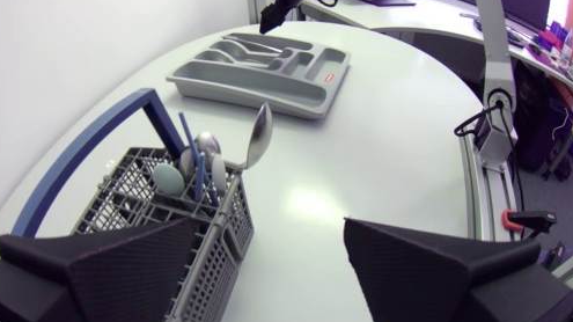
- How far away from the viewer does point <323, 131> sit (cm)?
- Approximately 45.5 centimetres
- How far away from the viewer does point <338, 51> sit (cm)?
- Approximately 61.6 centimetres
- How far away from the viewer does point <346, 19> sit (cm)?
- Approximately 94.9 centimetres
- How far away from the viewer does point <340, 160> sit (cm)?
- Approximately 40.8 centimetres
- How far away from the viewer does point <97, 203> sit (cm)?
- Approximately 21.9 centimetres
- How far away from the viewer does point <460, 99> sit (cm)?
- Approximately 52.7 centimetres
